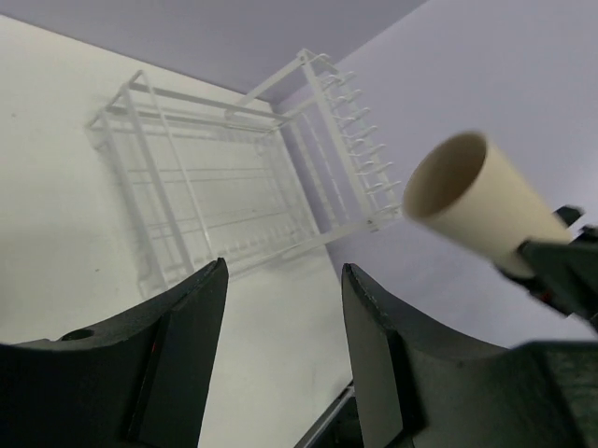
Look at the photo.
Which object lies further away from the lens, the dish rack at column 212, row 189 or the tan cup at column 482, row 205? the dish rack
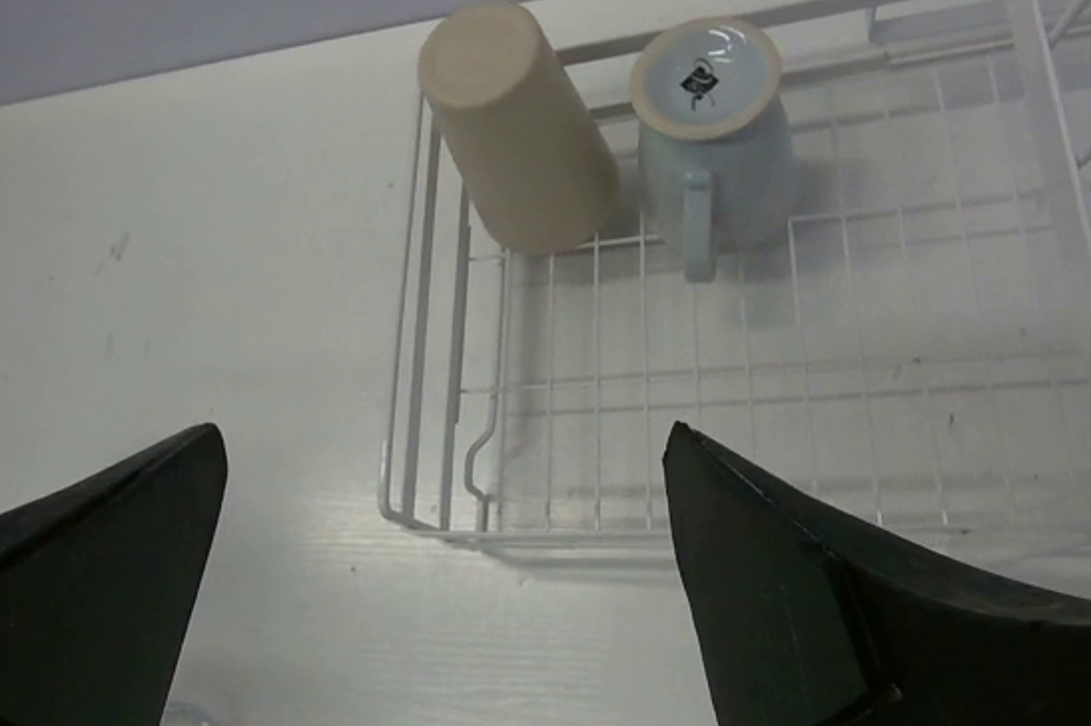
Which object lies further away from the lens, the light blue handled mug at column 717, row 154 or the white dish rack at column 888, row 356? the white dish rack
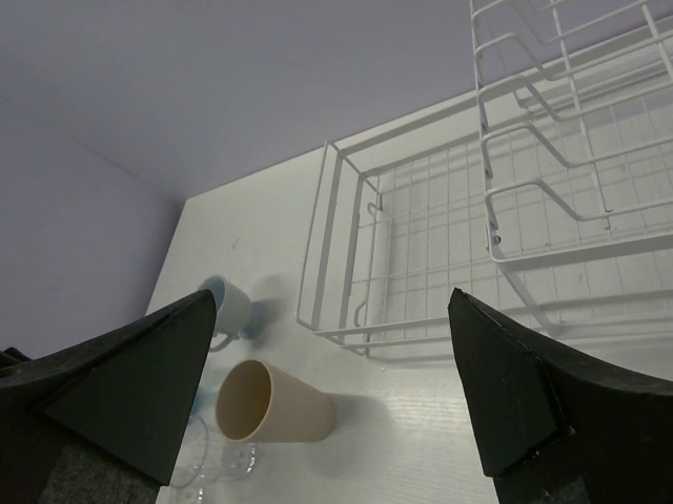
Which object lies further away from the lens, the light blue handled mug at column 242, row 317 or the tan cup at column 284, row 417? the light blue handled mug
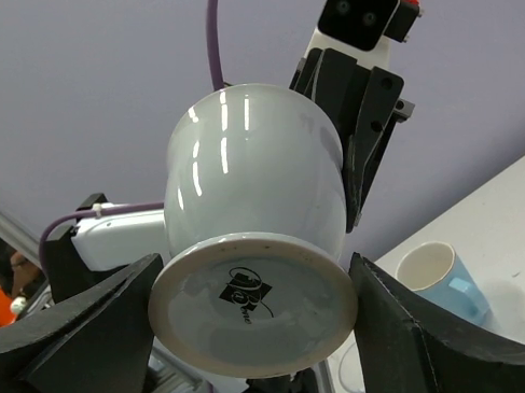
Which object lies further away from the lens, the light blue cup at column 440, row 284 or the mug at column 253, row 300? the light blue cup
